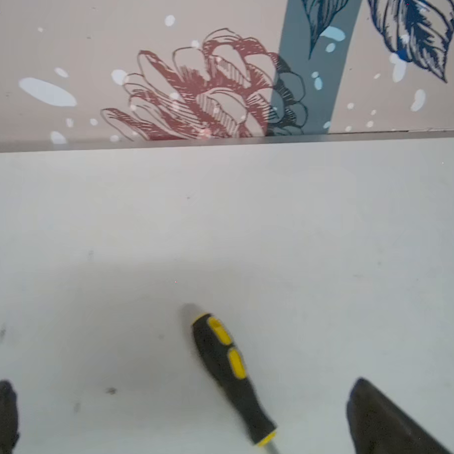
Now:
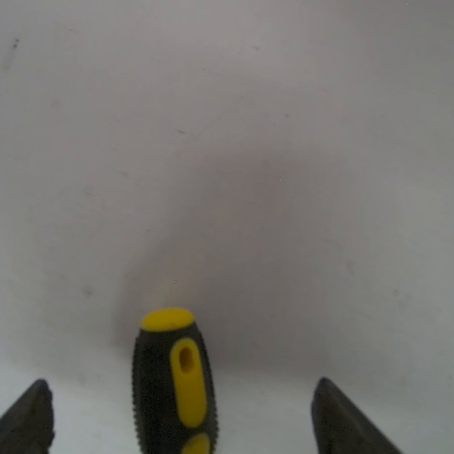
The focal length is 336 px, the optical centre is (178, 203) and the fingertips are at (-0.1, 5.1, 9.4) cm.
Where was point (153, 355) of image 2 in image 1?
[199, 324]
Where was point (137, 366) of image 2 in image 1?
[195, 335]
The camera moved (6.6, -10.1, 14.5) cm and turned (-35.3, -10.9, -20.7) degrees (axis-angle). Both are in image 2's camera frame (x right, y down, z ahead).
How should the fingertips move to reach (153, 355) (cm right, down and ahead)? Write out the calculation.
In image 1: (199, 324)
Lens distortion: small
Without the rotation = (199, 324) rotated by (35.3, 10.9, 20.7) degrees = (257, 126)
Parallax in y = 126 - 355 = -229 px
Pixels from centre = 126 - 203 = -77 px
Depth = (focal length · move down - pixels from centre · move ahead) / parallax = (336 · (-10.1) - (-77) · 14.5) / (-229) = (-3393.6 - (-1116.5)) / (-229) = -2277.1 / (-229) = 9.9 cm
Right of the camera ≈ -0.8 cm
Down from the camera ≈ 4.2 cm
Offset = (right, down, depth) - fingertips = (-0.8, 4.2, 9.9) - (-0.1, 5.1, 9.4) = (-0.7, -0.9, 0.5) cm
If I closed now, would that point be between the fingertips? maybe
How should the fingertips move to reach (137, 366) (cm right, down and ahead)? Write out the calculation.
In image 1: (195, 335)
Lens distortion: small
Without the rotation = (195, 335) rotated by (35.3, 10.9, 20.7) degrees = (249, 134)
Parallax in y = 134 - 366 = -232 px
Pixels from centre = 134 - 203 = -69 px
Depth = (focal length · move down - pixels from centre · move ahead) / parallax = (336 · (-10.1) - (-69) · 14.5) / (-232) = (-3393.6 - (-1000.5)) / (-232) = -2393.1 / (-232) = 10.3 cm
Right of the camera ≈ -1.3 cm
Down from the camera ≈ 4.7 cm
Offset = (right, down, depth) - fingertips = (-1.3, 4.7, 10.3) - (-0.1, 5.1, 9.4) = (-1.2, -0.4, 0.9) cm
If I closed now, would that point be between the fingertips? maybe
